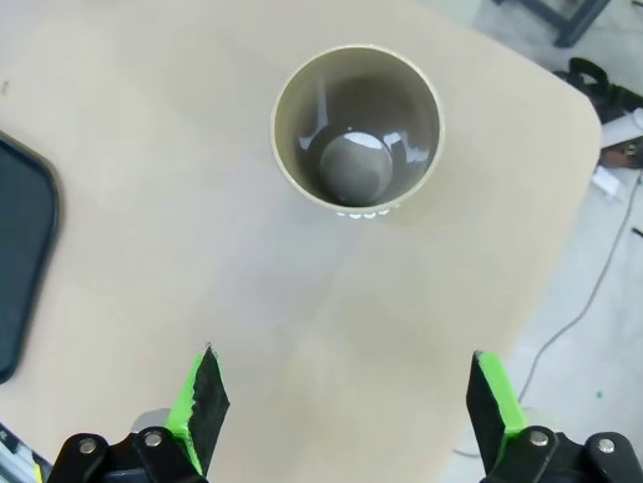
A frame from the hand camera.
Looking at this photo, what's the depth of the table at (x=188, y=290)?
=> roughly 38.8 centimeters
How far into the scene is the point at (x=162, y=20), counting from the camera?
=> roughly 38.5 centimeters
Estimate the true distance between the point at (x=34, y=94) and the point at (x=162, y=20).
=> roughly 16.3 centimeters
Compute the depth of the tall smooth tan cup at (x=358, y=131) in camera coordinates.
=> roughly 36.7 centimeters
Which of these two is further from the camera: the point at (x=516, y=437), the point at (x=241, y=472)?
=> the point at (x=241, y=472)
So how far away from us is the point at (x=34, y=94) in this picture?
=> roughly 39.7 centimeters
